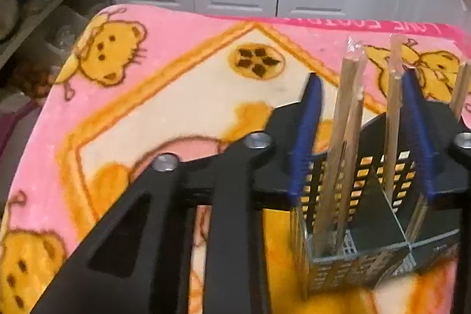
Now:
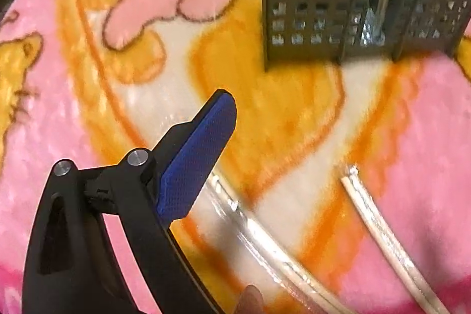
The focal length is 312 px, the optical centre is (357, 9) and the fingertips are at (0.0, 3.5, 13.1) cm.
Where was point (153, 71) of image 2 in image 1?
[194, 304]
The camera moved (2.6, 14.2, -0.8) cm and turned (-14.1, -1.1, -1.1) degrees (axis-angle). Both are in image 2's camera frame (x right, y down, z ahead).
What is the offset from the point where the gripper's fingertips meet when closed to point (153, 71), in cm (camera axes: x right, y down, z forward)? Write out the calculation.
Same point in image 1: (194, 304)
Lens distortion: too large to triangulate
Depth ≈ 19.5 cm
Right of the camera ≈ -15.4 cm
Down from the camera ≈ 4.7 cm
From the fingertips = (right, down, depth) - fingertips = (-15.4, 4.7, 19.5) - (0.0, 3.5, 13.1) = (-15.4, 1.2, 6.4) cm
Is that point where the fingertips would close? no
